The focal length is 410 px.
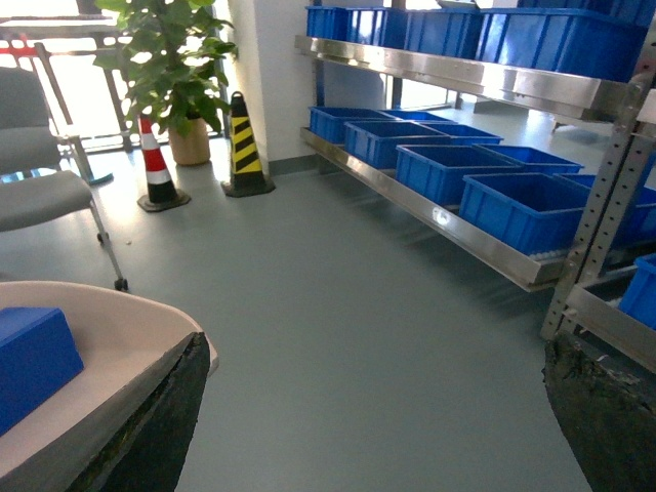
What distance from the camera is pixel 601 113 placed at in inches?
42.69

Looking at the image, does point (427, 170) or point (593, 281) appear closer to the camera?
point (593, 281)

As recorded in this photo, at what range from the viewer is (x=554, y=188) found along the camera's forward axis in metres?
1.749

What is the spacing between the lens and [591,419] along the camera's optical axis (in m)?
0.081

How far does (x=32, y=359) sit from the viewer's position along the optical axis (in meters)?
0.237

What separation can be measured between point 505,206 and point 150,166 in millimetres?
2025

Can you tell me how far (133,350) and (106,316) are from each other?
30mm

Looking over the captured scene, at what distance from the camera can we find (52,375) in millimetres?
246

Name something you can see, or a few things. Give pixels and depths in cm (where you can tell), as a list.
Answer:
- grey chair (41, 185)
- tray (114, 328): 27.4 cm
- potted plant (175, 62)

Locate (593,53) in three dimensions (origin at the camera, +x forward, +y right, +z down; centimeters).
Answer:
(112.9, 71.7, -55.9)

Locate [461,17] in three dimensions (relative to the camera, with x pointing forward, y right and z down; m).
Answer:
(1.397, 0.434, -0.814)

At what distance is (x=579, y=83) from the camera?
1027 mm

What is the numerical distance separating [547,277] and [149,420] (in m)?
1.489

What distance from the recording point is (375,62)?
181.6cm

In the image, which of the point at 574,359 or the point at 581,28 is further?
the point at 581,28

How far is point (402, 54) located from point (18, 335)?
168.8cm

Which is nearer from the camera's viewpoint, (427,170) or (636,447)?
(636,447)

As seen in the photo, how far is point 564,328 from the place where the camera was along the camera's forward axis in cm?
144.3
